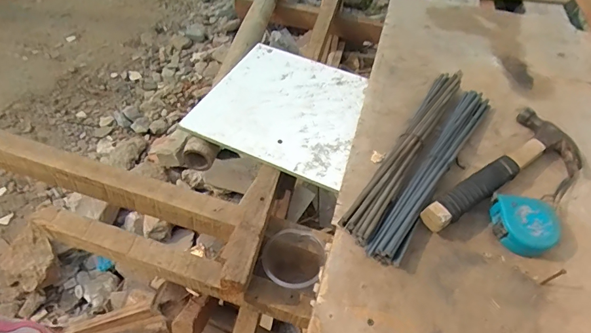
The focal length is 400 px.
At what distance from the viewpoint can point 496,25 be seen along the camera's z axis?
3.090ft

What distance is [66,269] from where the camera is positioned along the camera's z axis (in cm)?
141.6

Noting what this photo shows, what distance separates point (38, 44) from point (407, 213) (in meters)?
2.193

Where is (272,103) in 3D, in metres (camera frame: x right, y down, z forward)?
(-0.040, -0.113, 0.712)

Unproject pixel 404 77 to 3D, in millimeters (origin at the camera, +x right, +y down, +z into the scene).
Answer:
(215, -175, 788)

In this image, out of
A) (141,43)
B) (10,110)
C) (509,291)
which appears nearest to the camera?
(509,291)

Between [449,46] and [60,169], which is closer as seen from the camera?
[60,169]

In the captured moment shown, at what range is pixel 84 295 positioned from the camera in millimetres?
1383

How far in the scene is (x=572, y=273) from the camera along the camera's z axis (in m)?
0.521

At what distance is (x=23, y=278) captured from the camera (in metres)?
1.272

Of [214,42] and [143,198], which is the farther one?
[214,42]

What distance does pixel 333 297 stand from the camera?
18.86 inches

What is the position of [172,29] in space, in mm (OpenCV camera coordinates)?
(-834, -932, 2715)

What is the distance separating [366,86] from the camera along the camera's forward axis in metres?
0.766

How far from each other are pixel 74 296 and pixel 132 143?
0.700 m

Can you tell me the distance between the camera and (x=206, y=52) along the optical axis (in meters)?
2.559

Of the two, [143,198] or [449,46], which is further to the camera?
[449,46]

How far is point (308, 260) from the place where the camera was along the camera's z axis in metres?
0.615

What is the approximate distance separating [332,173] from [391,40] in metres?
0.404

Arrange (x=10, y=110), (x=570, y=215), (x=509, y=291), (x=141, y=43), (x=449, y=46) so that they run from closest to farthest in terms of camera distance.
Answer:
(x=509, y=291), (x=570, y=215), (x=449, y=46), (x=10, y=110), (x=141, y=43)

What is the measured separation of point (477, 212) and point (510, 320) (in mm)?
157

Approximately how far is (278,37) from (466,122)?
1.958 m

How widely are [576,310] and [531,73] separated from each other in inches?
20.70
